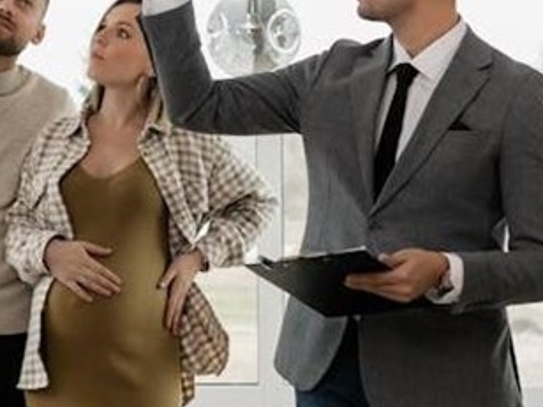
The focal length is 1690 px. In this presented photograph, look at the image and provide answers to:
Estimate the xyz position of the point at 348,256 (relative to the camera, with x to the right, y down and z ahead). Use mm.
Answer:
(106, 74, 2349)

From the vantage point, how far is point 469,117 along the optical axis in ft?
8.48

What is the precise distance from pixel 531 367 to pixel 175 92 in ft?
8.55

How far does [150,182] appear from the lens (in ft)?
11.2

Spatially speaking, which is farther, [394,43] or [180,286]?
[180,286]

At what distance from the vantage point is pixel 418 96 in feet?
8.71

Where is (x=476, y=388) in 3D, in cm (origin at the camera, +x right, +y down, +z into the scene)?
(31, 28, 259)

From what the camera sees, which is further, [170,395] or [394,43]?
[170,395]

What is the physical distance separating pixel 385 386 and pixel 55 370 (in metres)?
1.01

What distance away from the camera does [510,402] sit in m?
2.62

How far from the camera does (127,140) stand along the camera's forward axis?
3.46 metres

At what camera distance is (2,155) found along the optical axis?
3499 mm

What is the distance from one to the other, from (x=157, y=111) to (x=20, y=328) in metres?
0.54

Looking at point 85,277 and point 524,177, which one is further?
point 85,277

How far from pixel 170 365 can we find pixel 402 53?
1034 mm

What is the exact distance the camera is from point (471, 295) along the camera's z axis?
248cm

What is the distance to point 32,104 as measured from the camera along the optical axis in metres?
3.55

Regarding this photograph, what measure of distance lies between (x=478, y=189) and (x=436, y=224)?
8cm

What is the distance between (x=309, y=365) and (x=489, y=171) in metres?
0.41

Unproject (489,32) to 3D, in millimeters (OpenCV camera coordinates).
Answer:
(638, -502, 4998)

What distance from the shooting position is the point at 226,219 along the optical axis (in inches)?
143
